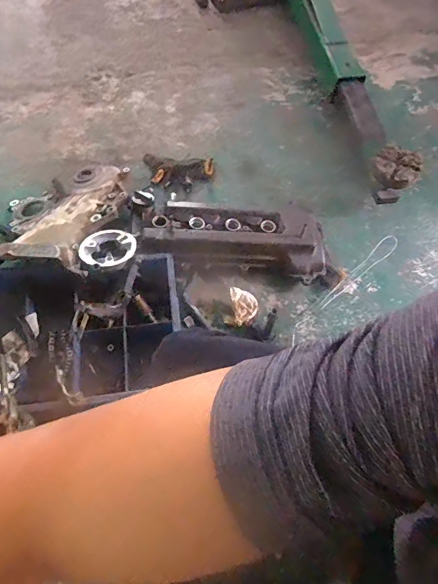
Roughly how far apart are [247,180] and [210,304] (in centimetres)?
38.8

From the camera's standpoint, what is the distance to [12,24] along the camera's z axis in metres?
1.416

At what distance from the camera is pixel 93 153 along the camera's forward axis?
43.79 inches

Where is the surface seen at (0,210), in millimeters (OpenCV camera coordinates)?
(-564, -210, 1061)

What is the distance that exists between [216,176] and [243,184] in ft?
0.251

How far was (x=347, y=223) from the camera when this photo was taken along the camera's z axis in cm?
109.8

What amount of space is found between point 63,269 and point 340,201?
73.9 centimetres

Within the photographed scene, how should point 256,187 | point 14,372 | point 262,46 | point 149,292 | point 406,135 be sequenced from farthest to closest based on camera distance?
point 262,46
point 406,135
point 256,187
point 149,292
point 14,372

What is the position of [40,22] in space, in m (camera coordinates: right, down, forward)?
(-0.614, -0.926, 1.412)

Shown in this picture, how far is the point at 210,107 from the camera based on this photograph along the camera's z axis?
4.054 ft

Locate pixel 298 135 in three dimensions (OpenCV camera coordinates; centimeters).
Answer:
(23.2, -45.8, 120.1)

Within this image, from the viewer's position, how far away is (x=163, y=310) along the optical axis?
2.966 feet

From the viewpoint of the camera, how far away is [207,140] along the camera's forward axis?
1.161 m

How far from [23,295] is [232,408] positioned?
2.688 ft

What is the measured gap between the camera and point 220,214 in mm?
1004

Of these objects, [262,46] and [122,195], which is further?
[262,46]

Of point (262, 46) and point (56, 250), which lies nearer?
point (56, 250)

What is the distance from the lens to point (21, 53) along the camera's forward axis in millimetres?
1352

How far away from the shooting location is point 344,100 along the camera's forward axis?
117.4 centimetres

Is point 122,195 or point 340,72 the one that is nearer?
point 122,195

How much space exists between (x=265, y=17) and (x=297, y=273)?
1.029 m

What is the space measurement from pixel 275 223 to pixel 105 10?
1.079 metres

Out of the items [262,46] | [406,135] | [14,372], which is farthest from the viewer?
[262,46]
